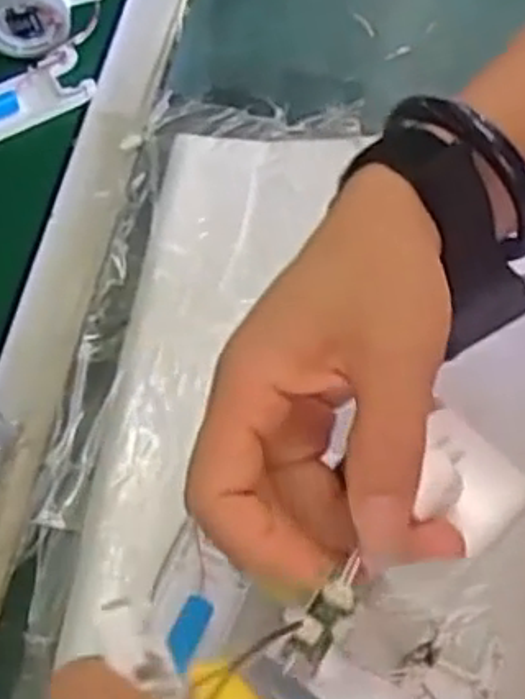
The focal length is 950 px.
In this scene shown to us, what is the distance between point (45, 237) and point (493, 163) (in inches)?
12.18

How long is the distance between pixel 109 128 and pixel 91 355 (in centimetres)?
15.0

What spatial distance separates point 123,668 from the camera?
0.261 meters

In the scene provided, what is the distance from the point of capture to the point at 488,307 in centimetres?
36.8

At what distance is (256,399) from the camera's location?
28.2cm

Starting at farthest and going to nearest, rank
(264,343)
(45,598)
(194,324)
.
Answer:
(194,324) → (45,598) → (264,343)

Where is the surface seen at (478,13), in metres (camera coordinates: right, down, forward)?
(0.145, -0.226, 0.637)

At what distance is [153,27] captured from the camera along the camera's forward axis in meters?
0.626

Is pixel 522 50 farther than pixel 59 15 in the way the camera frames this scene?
No

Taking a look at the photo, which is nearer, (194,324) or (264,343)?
(264,343)

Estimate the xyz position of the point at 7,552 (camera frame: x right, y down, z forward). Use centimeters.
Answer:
(-13.0, 10.2, 48.3)

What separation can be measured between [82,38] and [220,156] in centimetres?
13.4

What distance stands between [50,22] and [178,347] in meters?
0.242

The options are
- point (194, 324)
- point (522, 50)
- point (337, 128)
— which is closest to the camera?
point (522, 50)

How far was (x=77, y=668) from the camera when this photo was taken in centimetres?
26.9

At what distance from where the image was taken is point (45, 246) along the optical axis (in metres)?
0.559

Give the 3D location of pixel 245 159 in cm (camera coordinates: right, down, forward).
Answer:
(-1.1, -11.7, 57.8)

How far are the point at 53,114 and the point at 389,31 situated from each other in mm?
230

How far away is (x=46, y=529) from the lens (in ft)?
1.601

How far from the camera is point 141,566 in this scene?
47.6cm

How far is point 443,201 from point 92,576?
26.7 cm

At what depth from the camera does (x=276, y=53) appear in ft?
2.004
